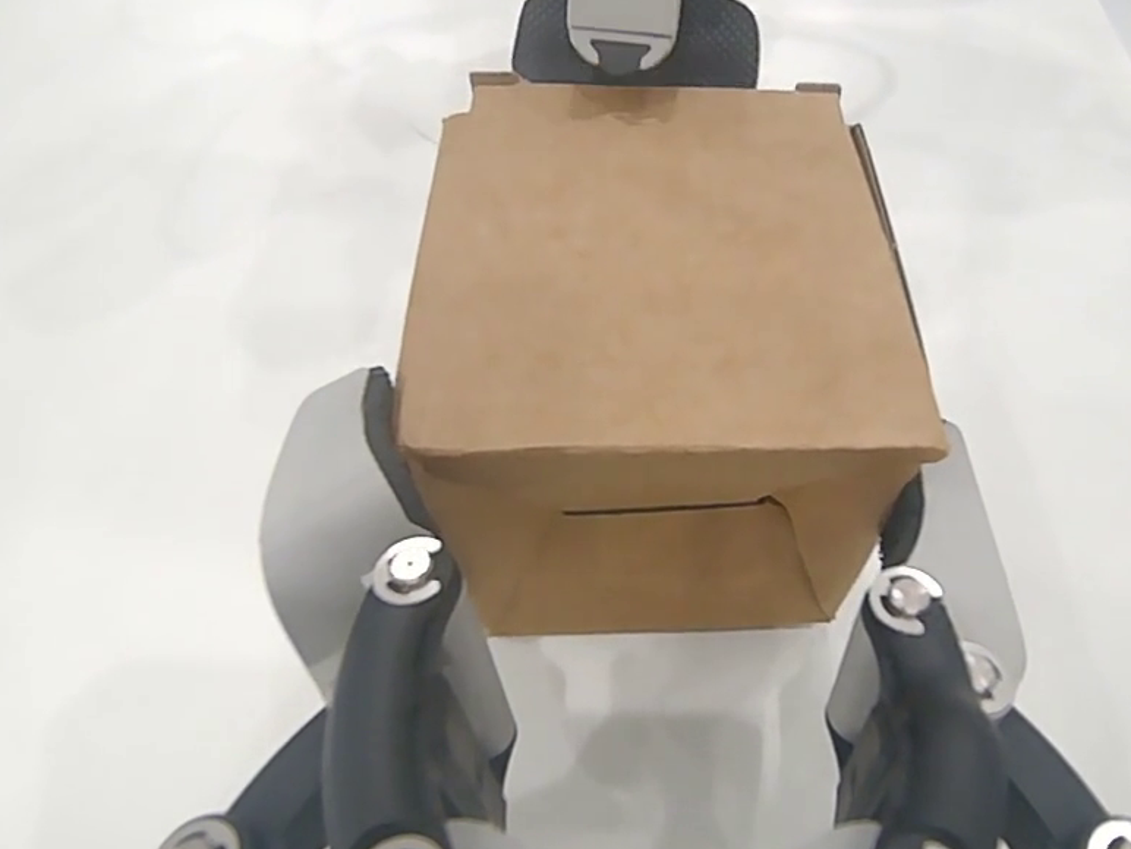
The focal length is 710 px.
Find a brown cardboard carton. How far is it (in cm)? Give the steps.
Position in the image: (670, 395)
Edges: (402, 355), (922, 355)
Apparent size = 922 − 402 = 520 px
Real size ≈ 7.8 cm
Distance from the camera = focal length × real size / apparent size = 710 × 7.8 / 520 = 10.7 cm
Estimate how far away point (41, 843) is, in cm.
13.1
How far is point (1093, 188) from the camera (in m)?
0.276
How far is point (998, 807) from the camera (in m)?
0.068
